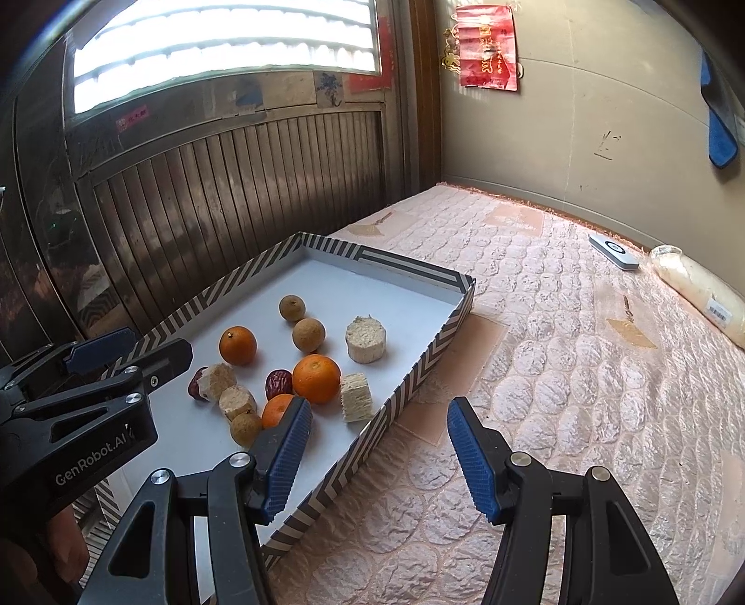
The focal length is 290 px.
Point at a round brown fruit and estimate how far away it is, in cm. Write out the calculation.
Pixel: (308, 332)
Endpoints: (296, 346), (320, 322)
Apparent size = sqrt((320 - 296)**2 + (346 - 322)**2) = 34 px
Actual size ~ 2.7 cm
Distance = focal length * actual size / apparent size = 290 * 2.7 / 34 = 23.0 cm
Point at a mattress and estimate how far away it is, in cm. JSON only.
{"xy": [585, 360], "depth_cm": 20.6}
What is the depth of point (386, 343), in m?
0.236
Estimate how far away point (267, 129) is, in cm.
35.6
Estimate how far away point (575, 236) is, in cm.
39.7
